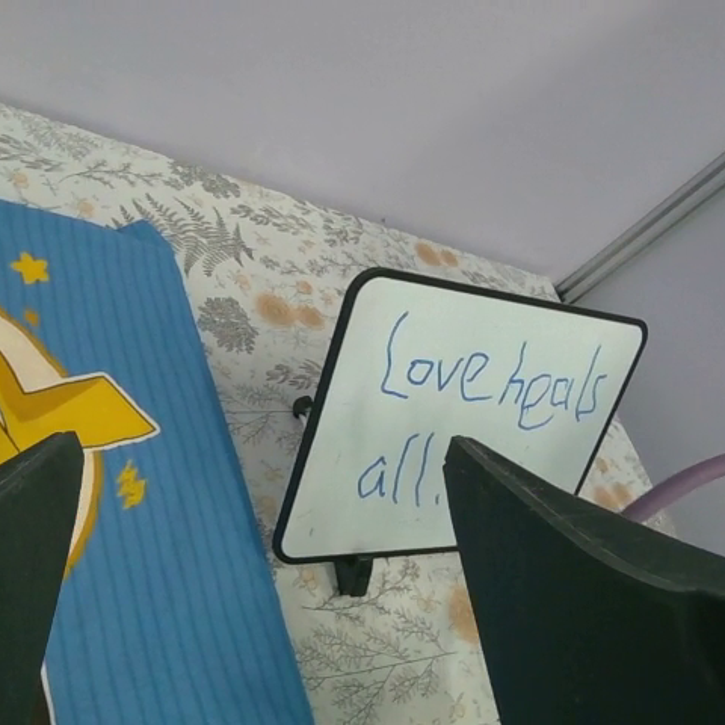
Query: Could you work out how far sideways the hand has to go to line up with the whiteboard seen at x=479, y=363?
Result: 14.3 cm right
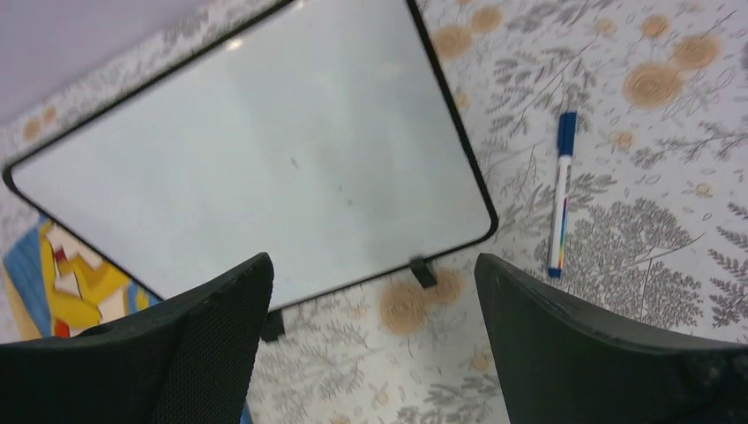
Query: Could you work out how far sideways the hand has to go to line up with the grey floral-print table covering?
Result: 0.3 cm right
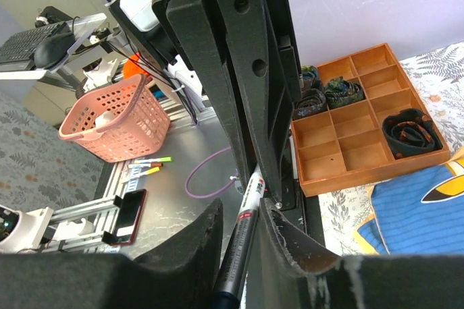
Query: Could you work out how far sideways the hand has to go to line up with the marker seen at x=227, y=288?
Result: 0.5 cm left
